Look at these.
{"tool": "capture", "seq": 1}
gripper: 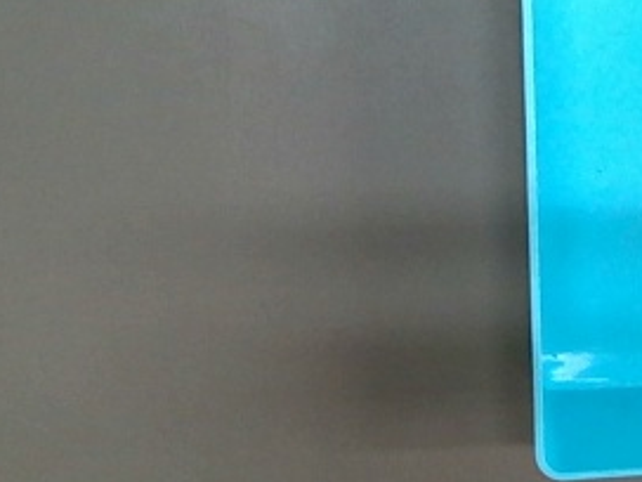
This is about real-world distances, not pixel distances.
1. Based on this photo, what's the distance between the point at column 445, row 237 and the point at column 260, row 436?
Around 17.1 cm.
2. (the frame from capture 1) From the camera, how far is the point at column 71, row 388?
Around 59.8 cm.
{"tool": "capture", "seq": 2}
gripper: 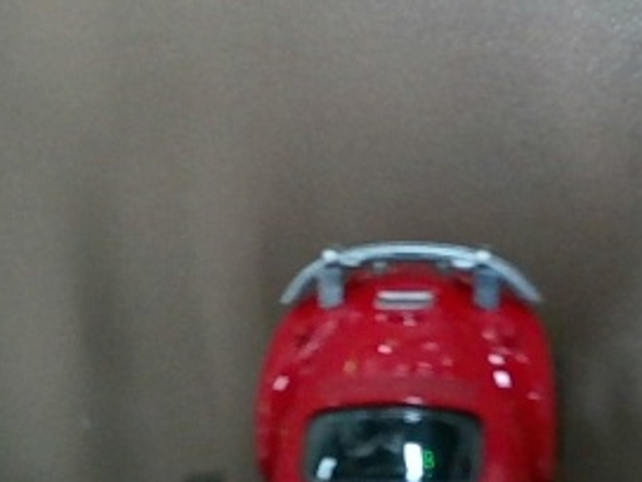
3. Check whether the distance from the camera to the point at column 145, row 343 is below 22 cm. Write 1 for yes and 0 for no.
1
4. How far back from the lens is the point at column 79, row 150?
Around 16.2 cm.
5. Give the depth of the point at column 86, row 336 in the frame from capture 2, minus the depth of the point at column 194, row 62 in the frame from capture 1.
-38.1 cm.
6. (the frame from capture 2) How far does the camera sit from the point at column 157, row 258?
Around 16.2 cm.
